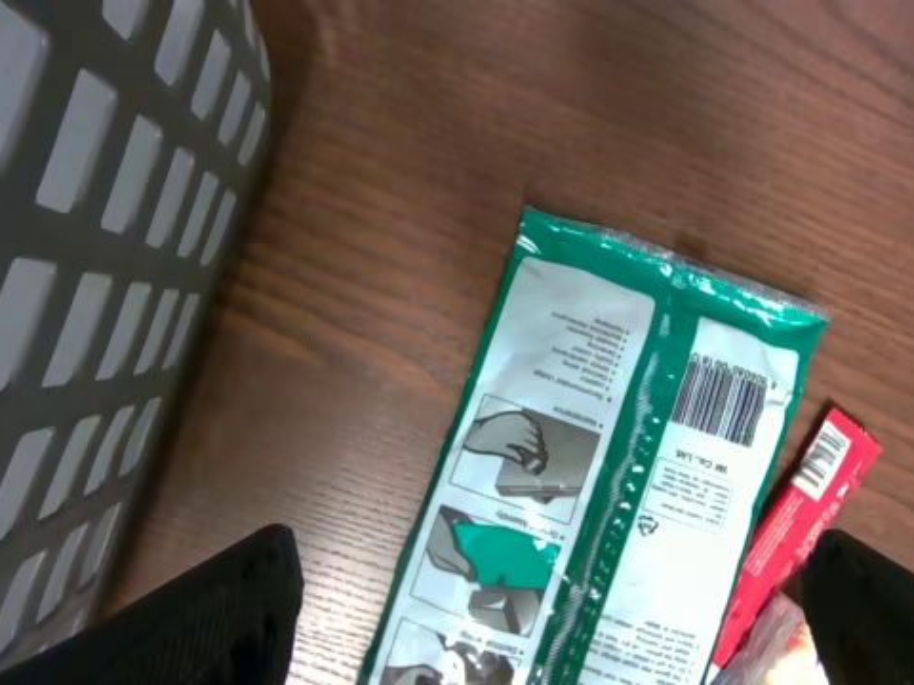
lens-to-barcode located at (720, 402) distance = 25.9 cm
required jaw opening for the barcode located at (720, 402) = 3.5 cm
